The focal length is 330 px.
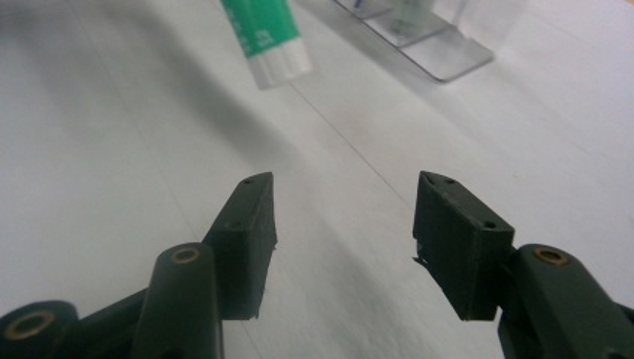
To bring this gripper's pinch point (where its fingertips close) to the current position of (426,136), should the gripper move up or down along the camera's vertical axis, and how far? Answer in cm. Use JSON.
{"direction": "up", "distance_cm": 3.0}

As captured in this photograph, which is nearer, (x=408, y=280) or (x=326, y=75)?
(x=408, y=280)

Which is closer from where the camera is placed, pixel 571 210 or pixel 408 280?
pixel 408 280

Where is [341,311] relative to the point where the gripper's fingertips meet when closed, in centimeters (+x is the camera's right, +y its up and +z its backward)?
(0.1, -4.7, -1.9)

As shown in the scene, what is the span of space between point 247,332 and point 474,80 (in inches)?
7.90

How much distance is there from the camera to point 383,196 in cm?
16.1

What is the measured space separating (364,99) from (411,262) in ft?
0.34

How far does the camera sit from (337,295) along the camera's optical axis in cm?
13.5

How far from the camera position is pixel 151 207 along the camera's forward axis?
0.15m

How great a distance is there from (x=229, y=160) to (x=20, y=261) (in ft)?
0.32

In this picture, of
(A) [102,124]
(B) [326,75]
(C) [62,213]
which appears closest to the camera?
(C) [62,213]

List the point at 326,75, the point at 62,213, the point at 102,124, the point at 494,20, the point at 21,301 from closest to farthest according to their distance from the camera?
the point at 21,301, the point at 62,213, the point at 102,124, the point at 326,75, the point at 494,20

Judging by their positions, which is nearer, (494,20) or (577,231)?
(577,231)

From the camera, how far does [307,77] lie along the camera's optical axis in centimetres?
20.9

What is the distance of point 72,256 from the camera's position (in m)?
0.14

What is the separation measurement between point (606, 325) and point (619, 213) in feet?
0.52

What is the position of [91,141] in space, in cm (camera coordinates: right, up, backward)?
(-12.1, 2.0, -17.3)

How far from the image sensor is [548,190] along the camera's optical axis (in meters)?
0.17

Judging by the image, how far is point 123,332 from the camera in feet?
0.20

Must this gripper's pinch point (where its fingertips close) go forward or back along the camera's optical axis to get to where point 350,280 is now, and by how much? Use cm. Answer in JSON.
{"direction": "forward", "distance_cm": 2.6}

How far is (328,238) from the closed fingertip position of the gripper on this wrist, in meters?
0.04

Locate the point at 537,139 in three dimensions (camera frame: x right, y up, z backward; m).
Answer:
(0.127, 0.023, -0.186)

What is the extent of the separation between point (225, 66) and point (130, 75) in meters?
0.06

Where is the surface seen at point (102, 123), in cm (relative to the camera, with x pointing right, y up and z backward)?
(-12.0, 3.1, -18.1)

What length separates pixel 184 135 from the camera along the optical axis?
0.583ft

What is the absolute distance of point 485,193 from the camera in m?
0.17

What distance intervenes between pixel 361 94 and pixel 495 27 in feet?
0.44
